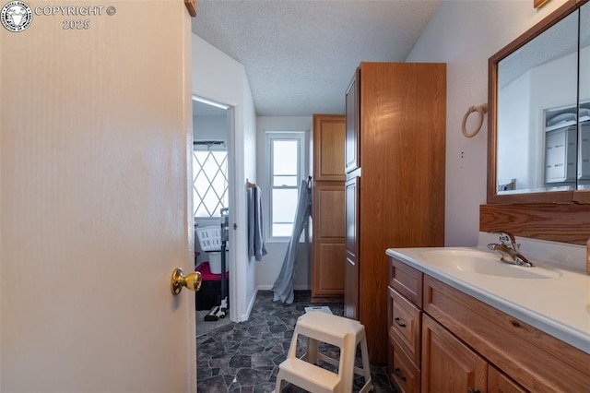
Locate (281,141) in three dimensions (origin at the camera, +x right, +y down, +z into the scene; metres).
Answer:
(-0.19, -0.76, 3.41)

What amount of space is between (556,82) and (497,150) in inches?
13.1

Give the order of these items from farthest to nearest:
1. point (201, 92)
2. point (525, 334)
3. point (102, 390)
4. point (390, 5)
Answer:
point (201, 92), point (390, 5), point (525, 334), point (102, 390)

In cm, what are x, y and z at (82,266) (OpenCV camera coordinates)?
(-32, 11, 37)

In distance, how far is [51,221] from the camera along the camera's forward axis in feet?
1.09

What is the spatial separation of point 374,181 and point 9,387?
1.62 m

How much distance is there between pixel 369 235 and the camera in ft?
5.37

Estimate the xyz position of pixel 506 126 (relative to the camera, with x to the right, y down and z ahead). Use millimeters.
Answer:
(976, -321, 1133)

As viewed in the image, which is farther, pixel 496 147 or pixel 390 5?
pixel 390 5

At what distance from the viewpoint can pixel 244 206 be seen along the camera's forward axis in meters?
2.41

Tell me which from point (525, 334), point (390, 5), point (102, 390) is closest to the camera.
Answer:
point (102, 390)

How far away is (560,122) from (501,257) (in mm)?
565

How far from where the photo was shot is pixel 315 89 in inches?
105

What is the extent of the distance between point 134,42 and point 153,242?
1.30 feet

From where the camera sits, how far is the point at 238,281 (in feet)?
7.59

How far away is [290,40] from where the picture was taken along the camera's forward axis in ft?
6.29

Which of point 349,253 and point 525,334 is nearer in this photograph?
point 525,334

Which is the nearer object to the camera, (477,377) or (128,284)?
(128,284)

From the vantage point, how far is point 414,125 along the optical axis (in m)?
1.62

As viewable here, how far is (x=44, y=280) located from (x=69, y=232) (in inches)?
2.7

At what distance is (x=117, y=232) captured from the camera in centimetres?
43

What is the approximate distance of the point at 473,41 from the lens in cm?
137

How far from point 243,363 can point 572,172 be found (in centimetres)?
207
